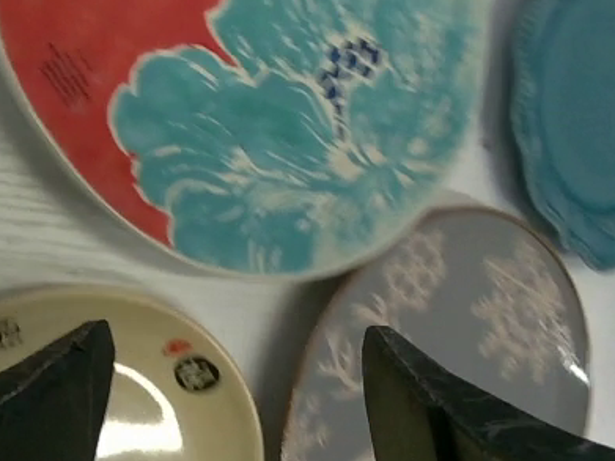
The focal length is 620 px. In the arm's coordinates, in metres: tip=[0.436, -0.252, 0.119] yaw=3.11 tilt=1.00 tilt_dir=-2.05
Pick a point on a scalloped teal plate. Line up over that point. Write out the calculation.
Scalloped teal plate: at (612, 59)
Spot straight below the gripper: (117, 311)
Error right in the picture ≈ 0.307 m
Error up in the picture ≈ 0.139 m
Picture right, in the arm's axes = (cos(yaw), sin(yaw)) = (cos(3.11), sin(3.11)) = (-1.000, 0.032)
Picture up, in the arm's axes = (-sin(yaw), cos(yaw)) = (-0.032, -1.000)
Move = error right × picture right + error up × picture up = 0.307 × (-1.000, 0.032) + 0.139 × (-0.032, -1.000) = (-0.311, -0.129) m
Goal = tip + move = (0.436, -0.252) + (-0.311, -0.129) = (0.125, -0.381) m
Length of the move = √((-0.311)² + (-0.129)²) = 0.337 m
Lined up already (within 0.02 m)? 0.337 ≥ 0.02, so no
